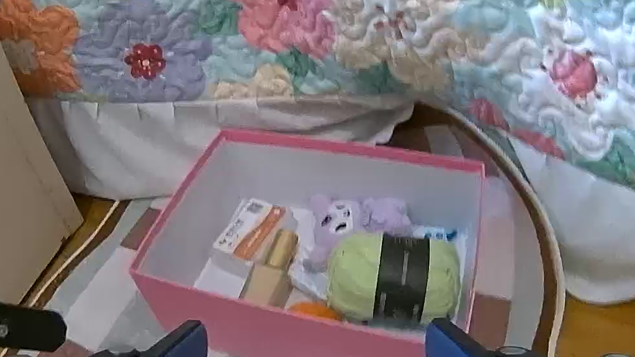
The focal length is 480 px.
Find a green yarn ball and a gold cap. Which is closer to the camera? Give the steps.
Green yarn ball: pixel (354, 261), depth ≈ 39.9 cm
Gold cap: pixel (283, 249), depth ≈ 46.9 cm
Depths: 39.9 < 46.9
Closer: green yarn ball
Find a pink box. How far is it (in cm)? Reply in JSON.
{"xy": [243, 165], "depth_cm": 52.5}
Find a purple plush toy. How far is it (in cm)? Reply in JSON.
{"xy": [337, 217], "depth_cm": 48.4}
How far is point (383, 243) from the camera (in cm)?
40.2
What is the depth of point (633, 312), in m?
0.42
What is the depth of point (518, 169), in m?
0.41
